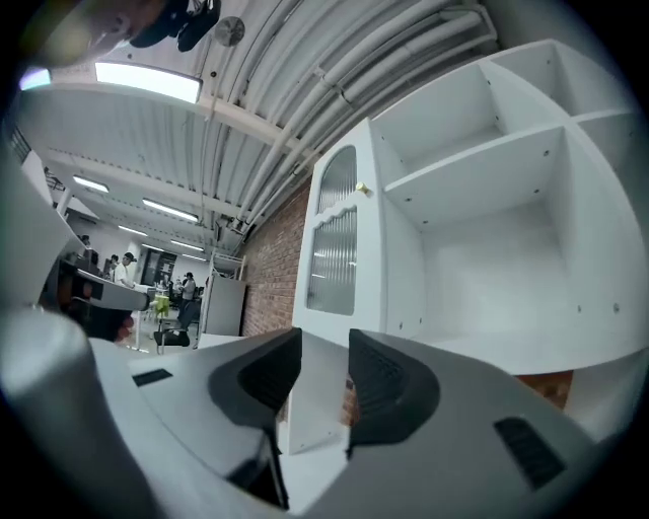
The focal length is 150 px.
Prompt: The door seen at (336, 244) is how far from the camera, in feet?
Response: 1.2 feet

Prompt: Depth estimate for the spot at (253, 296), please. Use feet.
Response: 6.1 feet

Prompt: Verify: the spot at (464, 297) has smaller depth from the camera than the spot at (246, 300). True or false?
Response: True

